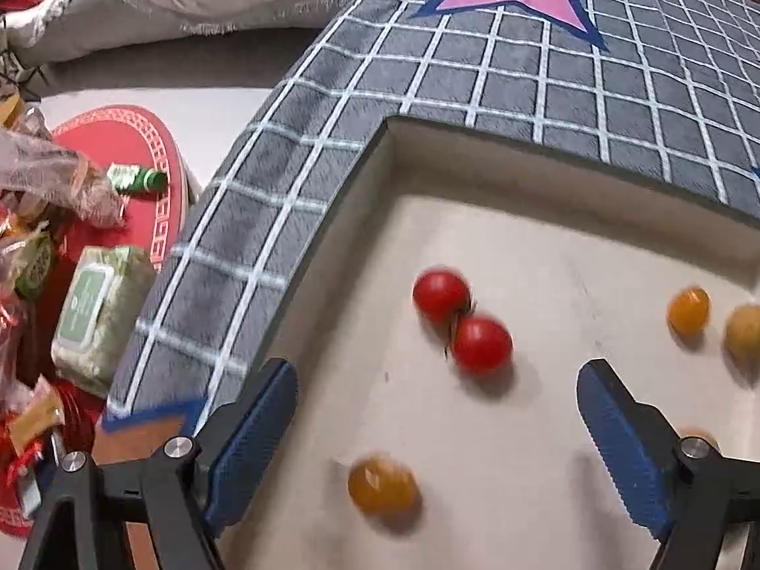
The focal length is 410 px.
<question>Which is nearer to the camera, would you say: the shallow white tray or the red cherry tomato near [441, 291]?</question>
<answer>The red cherry tomato is closer.</answer>
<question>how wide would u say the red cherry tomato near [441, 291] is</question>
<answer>I'd say 2.1 centimeters.</answer>
